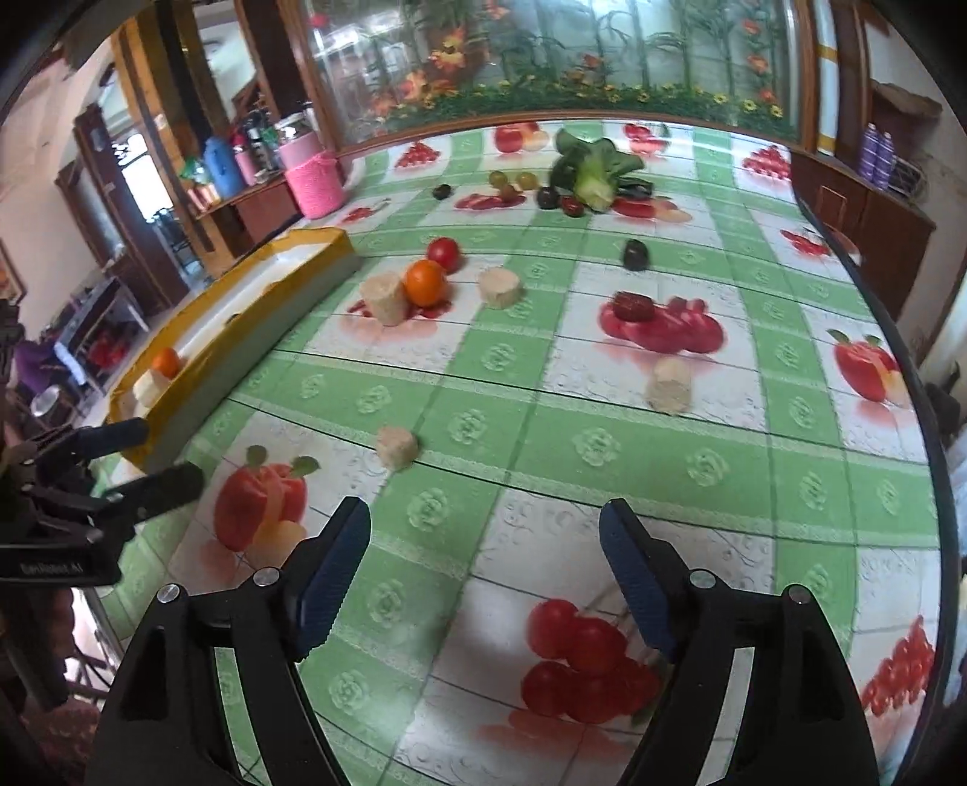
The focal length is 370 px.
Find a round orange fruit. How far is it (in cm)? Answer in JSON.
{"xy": [425, 283], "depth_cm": 24.8}
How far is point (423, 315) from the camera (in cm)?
26.7
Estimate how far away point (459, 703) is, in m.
0.11
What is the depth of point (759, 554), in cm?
12.0
